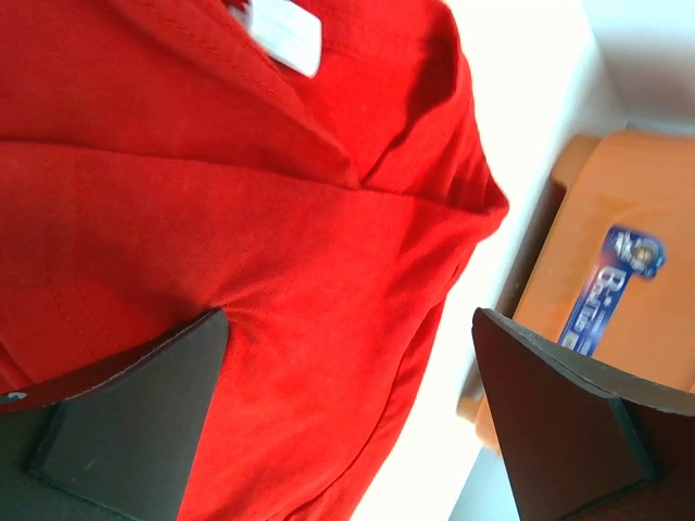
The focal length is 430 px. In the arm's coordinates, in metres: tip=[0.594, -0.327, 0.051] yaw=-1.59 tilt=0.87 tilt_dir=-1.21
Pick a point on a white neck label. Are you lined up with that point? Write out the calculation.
White neck label: pixel (285, 33)
Spot straight below the gripper: (296, 287)
Offset right in the picture ≈ 0.010 m, ignoring height (the point only appears left of the landing spot because of the viewpoint)
Offset up in the picture ≈ 0.085 m
Picture right, in the arm's axes = (cos(yaw), sin(yaw)) = (cos(-1.59), sin(-1.59)) = (-0.019, -1.000)
Picture up, in the arm's axes = (-sin(yaw), cos(yaw)) = (1.000, -0.019)
Move = offset right × picture right + offset up × picture up = 0.010 × (-0.019, -1.000) + 0.085 × (1.000, -0.019) = (0.085, -0.012) m
Target = tip + move = (0.594, -0.327) + (0.085, -0.012) = (0.679, -0.339) m
Distance to move = √(0.085² + (-0.012)²) = 0.086 m
Lined up (within 0.02 m)? 0.086 ≥ 0.02, so no
